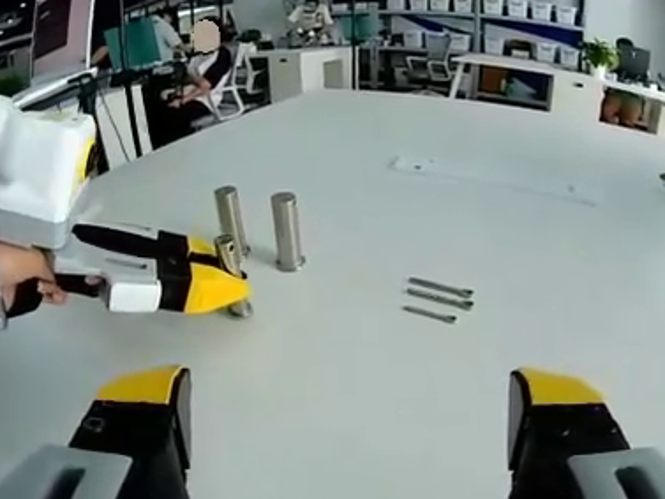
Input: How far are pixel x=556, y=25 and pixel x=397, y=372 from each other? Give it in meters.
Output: Estimated: 5.312 m.
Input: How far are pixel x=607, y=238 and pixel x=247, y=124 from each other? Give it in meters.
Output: Estimated: 0.703 m.
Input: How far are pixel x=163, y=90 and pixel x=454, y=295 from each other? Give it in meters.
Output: Estimated: 2.682 m.
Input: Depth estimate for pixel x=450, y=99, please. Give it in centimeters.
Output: Somewhere near 95.9 cm.
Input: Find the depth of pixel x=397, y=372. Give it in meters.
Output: I'd estimate 0.221 m.
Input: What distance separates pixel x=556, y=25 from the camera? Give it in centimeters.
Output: It's about 357.9 cm away.
